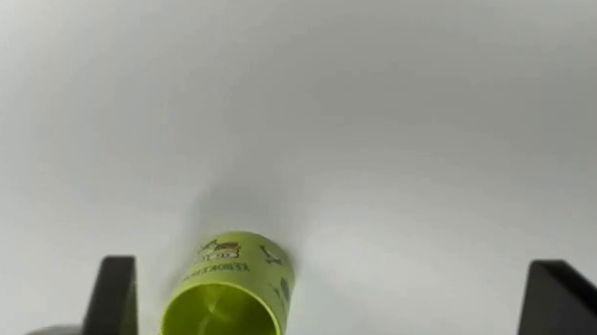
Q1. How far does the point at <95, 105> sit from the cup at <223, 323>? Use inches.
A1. 7.9 in.

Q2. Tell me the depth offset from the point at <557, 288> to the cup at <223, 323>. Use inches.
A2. 16.6 in.

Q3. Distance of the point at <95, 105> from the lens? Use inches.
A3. 21.4 in.

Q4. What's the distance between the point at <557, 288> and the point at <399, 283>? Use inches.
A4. 16.4 in.

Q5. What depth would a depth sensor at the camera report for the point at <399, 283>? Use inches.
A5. 22.2 in.

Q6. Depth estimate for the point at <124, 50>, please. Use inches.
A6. 20.9 in.

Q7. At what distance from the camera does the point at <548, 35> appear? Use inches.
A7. 19.8 in.

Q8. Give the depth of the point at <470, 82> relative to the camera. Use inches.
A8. 20.3 in.

